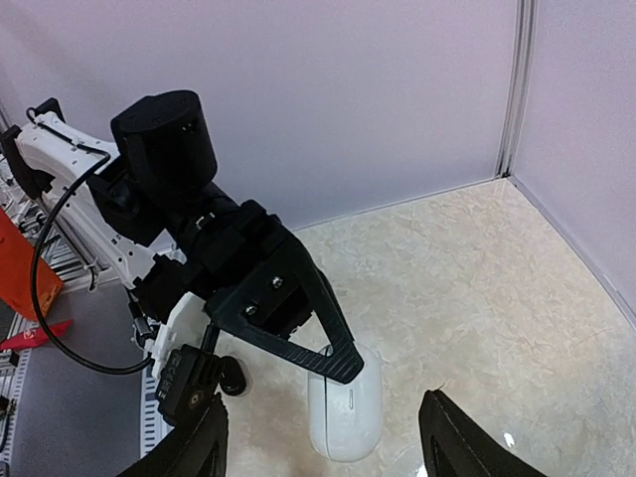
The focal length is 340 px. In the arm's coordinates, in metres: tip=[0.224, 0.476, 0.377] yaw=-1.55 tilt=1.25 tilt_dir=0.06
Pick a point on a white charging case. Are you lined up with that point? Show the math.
White charging case: pixel (345, 411)
Going straight down, the gripper lands at: (343, 454)
Gap right in the image ≈ 0.002 m
Gap up in the image ≈ 0.021 m
Image right, in the arm's axes = (cos(yaw), sin(yaw)) = (cos(-1.55), sin(-1.55)) = (0.021, -1.000)
Image up, in the arm's axes = (-sin(yaw), cos(yaw)) = (1.000, 0.021)
Move = gap right · image right + gap up · image up = 0.002 · (0.021, -1.000) + 0.021 · (1.000, 0.021) = (0.021, -0.002) m
Goal = tip + move = (0.224, 0.476) + (0.021, -0.002) = (0.245, 0.474) m
Length of the move = √(0.021² + (-0.002)²) = 0.021 m
Lined up (within 0.02 m)? 0.021 ≥ 0.02, so no
